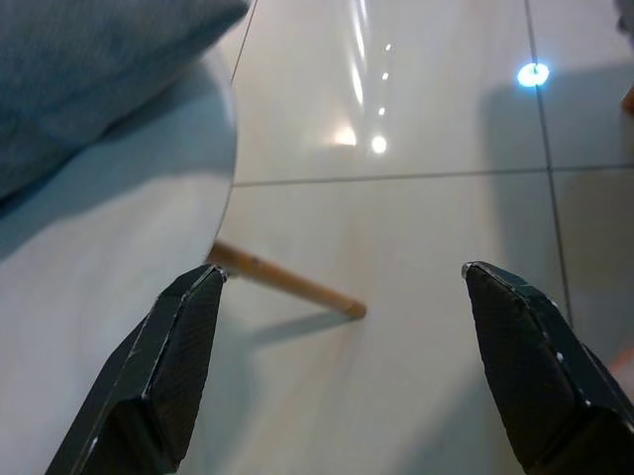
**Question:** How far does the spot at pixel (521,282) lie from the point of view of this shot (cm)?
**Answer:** 9.1

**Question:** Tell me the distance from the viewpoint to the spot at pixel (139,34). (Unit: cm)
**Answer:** 14.6

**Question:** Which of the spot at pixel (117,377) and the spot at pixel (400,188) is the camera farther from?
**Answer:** spot at pixel (400,188)

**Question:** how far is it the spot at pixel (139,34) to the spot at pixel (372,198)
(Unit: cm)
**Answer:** 53.9

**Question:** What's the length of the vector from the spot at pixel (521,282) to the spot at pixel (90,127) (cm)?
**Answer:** 18.4

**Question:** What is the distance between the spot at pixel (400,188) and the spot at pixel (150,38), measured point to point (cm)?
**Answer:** 54.3

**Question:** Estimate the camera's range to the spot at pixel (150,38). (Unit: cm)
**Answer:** 14.7

